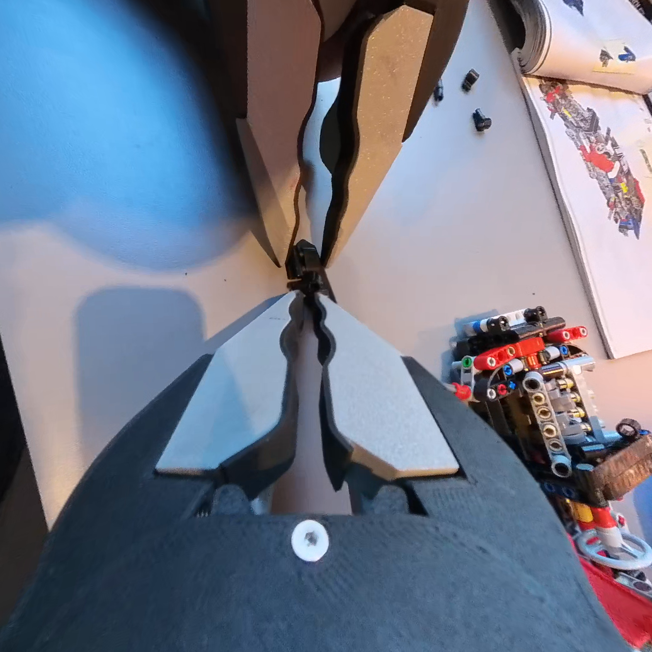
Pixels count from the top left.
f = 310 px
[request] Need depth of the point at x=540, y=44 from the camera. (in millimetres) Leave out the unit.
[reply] 260
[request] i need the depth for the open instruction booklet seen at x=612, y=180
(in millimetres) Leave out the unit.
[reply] 296
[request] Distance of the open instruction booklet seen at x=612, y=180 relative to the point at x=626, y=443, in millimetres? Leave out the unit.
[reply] 260
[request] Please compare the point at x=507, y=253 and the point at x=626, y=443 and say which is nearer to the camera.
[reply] point at x=626, y=443
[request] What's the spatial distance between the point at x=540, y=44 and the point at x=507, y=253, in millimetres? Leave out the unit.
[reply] 181
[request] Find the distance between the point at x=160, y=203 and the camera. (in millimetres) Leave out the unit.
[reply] 142
